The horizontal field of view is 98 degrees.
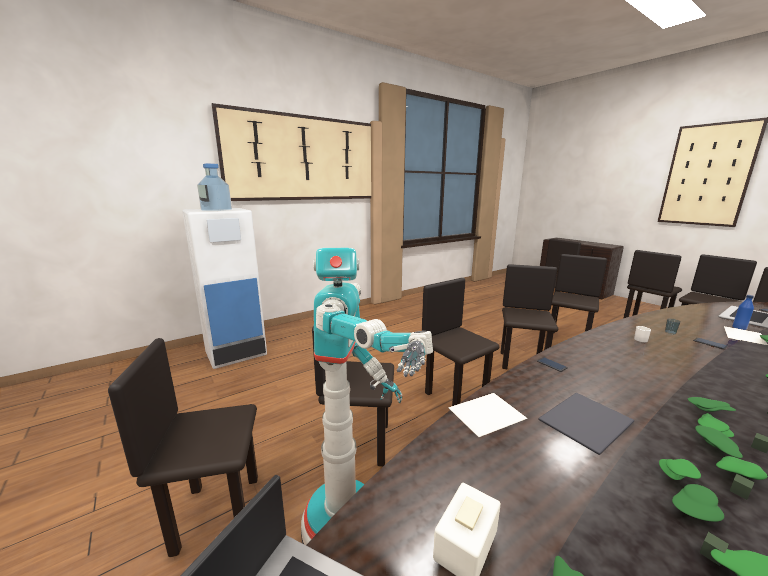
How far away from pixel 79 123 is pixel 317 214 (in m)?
2.28

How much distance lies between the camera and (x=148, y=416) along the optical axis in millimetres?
1493

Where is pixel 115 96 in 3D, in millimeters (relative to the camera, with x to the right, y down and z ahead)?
(-2334, -1665, 2912)

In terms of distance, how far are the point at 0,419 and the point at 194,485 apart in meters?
1.92

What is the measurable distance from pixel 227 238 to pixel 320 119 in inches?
75.08

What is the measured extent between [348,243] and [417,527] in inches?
154.09

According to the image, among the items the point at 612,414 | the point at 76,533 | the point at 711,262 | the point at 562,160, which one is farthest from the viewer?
the point at 562,160

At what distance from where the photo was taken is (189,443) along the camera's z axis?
160.9 centimetres

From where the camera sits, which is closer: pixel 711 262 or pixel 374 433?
pixel 374 433

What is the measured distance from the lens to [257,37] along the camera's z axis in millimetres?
3414

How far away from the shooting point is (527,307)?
337.7 centimetres

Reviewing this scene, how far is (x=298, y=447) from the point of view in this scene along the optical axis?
2.27m

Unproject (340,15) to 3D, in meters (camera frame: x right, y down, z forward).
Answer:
(-0.454, -2.846, 3.499)

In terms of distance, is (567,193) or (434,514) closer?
(434,514)

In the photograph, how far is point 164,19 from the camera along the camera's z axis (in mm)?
2975

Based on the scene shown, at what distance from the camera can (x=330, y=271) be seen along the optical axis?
120.4 cm

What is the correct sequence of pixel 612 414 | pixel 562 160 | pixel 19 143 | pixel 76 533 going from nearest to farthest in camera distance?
1. pixel 612 414
2. pixel 76 533
3. pixel 19 143
4. pixel 562 160

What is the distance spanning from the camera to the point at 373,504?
3.381 feet

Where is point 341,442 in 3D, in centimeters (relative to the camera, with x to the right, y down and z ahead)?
(-18.9, 68.7, 149.0)

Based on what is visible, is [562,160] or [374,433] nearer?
[374,433]

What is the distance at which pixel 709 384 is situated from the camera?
5.448 feet

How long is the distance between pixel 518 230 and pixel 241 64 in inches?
213.94

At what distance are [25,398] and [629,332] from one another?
469.5 cm
